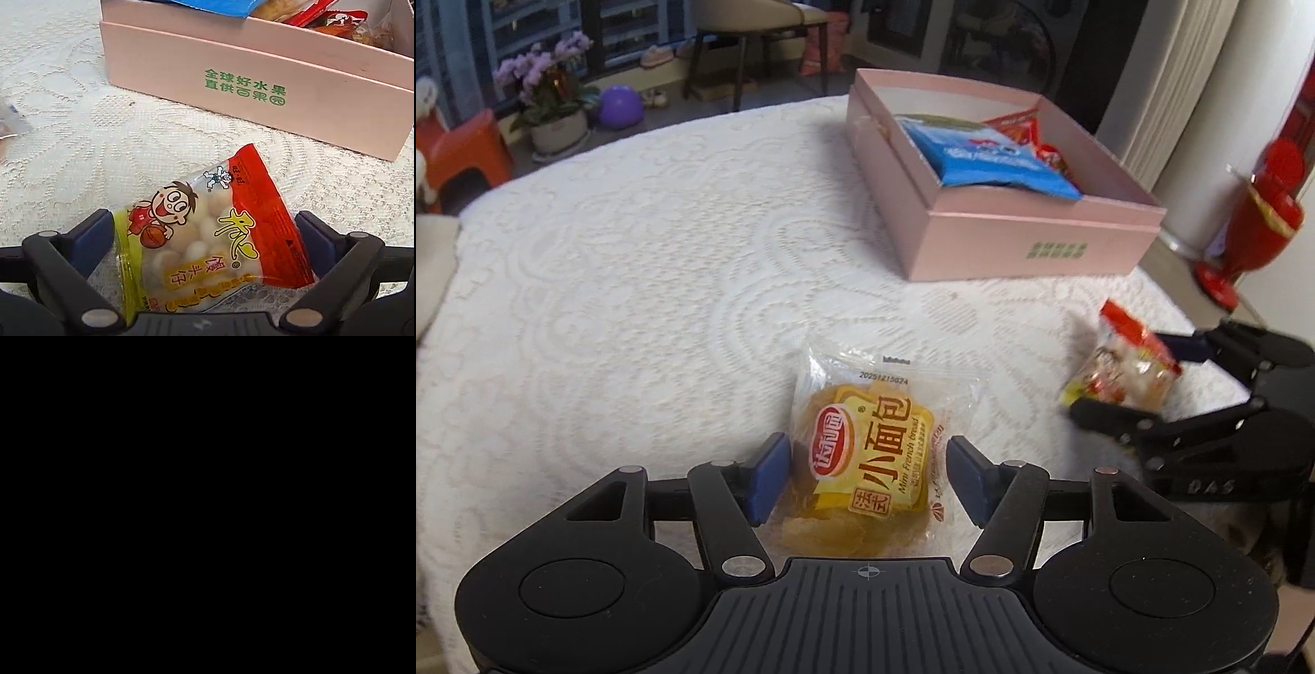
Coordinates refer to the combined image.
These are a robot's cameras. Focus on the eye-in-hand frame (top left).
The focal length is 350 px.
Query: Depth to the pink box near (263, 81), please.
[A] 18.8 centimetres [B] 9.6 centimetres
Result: A
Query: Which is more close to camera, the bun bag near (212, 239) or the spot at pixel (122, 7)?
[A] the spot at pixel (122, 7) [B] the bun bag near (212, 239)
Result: B
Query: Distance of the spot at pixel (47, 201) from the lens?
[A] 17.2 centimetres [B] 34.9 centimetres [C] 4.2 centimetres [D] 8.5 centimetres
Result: A
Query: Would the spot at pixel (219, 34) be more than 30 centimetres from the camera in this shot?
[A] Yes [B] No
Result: B
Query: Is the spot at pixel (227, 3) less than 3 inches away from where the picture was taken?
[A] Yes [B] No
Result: B
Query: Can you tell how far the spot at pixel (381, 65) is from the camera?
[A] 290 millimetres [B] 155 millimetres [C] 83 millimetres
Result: B
